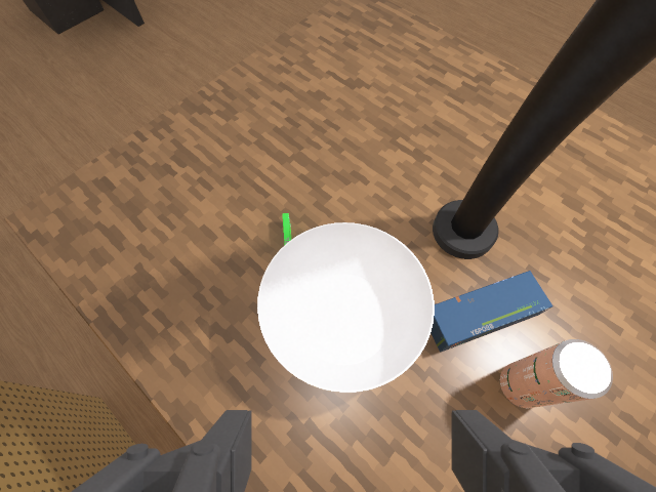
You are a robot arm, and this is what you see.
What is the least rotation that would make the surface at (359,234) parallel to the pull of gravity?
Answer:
10 deg.
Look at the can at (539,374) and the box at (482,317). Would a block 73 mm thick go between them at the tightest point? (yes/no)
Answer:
No.
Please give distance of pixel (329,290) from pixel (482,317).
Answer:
195 mm.
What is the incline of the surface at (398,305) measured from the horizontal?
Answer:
45 deg.
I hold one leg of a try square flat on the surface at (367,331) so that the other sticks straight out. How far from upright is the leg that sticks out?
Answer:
0 deg.
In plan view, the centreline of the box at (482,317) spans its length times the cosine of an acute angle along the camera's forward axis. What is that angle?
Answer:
72 deg.
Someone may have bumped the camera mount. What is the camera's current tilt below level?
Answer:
63 deg.
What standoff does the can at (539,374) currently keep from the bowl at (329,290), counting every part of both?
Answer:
105 mm.
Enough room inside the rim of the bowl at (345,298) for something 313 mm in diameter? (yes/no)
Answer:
No.
